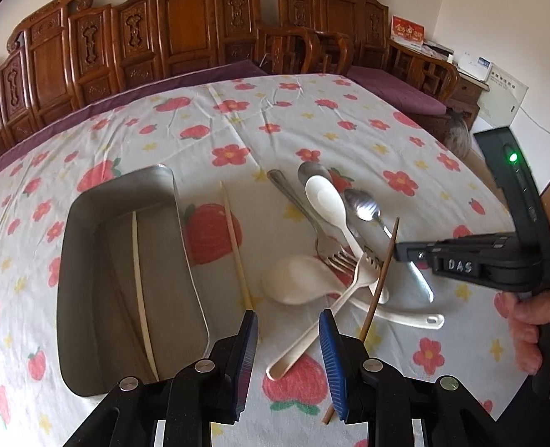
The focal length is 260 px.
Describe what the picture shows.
A black robotic gripper is over a table with a floral cloth, where a grey pan, thin sticks and assorted spoons and other utensils are laid out.
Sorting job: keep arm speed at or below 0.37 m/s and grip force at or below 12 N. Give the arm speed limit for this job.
0.37 m/s
Is the grey metal tray seen at (81, 237) out past 42 cm from the camera? Return a boolean.
False
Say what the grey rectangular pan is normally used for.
Baking loaves or cakes
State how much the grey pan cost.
I can't tell the pan's price from the photo.
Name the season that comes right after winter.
Spring
